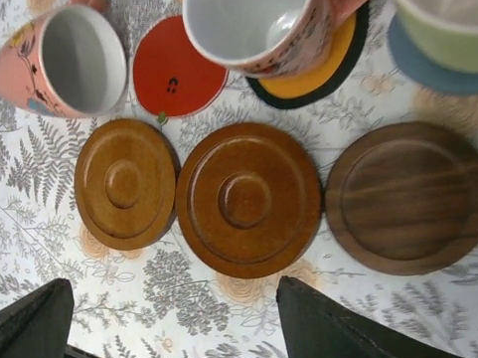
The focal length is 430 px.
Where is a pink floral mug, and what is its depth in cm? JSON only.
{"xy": [60, 72], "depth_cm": 32.9}
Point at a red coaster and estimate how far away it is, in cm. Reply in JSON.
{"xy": [180, 82], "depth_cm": 33.0}
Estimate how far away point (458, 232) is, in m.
0.237
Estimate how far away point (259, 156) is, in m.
0.294
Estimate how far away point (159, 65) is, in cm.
33.9
